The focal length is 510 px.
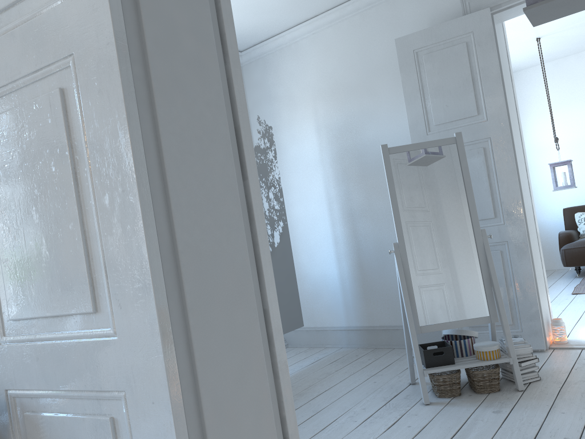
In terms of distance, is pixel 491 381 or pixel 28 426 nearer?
pixel 28 426

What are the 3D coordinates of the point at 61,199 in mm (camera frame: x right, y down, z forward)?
(-508, -64, 1113)

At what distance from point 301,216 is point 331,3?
5.88ft

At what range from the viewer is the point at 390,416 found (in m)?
2.71

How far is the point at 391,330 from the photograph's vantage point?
415 centimetres

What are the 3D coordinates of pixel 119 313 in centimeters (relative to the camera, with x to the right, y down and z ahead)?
(-36, 18, 105)

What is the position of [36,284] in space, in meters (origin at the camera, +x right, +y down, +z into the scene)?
(-0.59, 0.13, 1.17)

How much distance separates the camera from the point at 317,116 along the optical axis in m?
4.42

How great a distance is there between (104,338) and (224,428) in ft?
1.05

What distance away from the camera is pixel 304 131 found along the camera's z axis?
4518 millimetres

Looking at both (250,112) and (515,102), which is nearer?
(515,102)

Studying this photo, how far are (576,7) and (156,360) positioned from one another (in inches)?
75.6

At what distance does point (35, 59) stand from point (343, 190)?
11.0 ft

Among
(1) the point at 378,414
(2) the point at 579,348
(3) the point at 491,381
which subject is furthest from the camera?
(2) the point at 579,348

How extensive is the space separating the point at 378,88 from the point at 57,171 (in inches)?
131

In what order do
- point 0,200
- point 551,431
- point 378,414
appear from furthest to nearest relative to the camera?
point 378,414
point 551,431
point 0,200

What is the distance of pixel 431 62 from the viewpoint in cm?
361

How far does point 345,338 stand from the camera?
4.42 meters

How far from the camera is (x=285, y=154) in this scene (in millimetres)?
4668

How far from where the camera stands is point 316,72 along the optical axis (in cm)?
439

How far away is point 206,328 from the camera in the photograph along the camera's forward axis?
1.10m

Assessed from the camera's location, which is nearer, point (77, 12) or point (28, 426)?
point (77, 12)

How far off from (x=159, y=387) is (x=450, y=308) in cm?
228
